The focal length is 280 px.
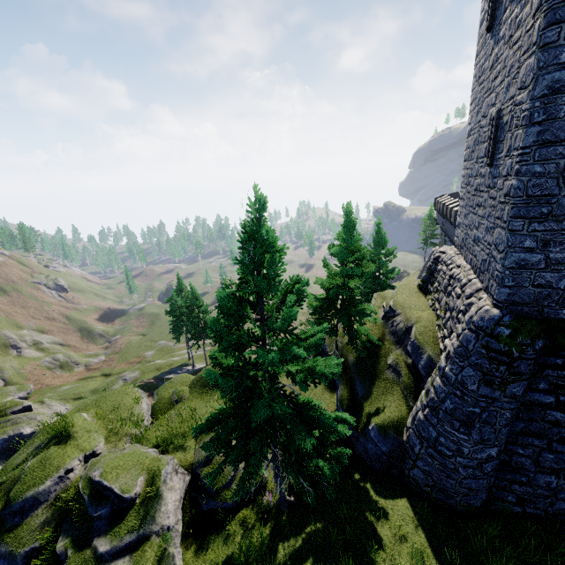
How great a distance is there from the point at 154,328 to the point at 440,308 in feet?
242

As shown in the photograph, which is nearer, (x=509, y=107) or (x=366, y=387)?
(x=509, y=107)

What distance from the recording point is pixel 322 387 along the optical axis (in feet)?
64.4

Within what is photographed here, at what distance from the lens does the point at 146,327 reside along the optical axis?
76062 millimetres

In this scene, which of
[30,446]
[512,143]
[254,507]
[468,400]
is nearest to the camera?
[512,143]

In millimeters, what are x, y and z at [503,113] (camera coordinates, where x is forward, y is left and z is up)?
(10211, -7993, 6111)

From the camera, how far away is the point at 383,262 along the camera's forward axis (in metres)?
31.7

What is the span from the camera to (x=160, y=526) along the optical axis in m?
10.5

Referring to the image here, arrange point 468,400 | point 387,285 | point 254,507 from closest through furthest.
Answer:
point 468,400 → point 254,507 → point 387,285

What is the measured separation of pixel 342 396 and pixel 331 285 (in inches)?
251

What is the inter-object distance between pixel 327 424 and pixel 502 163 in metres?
10.7

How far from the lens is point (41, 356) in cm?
5984

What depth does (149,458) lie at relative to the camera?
12.5 metres

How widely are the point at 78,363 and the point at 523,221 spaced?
73.7 metres

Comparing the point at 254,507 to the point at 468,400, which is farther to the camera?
the point at 254,507

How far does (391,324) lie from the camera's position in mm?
17625

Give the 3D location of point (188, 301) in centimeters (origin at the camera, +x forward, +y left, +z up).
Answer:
(4153, 1382, -279)

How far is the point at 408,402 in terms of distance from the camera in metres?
13.9

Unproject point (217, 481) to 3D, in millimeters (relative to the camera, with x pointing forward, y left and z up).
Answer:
(12484, 2868, -8798)

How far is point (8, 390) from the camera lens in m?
45.7

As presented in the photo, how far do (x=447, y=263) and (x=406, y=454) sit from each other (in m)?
10.3

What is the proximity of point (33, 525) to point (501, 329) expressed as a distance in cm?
1910

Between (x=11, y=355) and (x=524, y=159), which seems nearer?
(x=524, y=159)
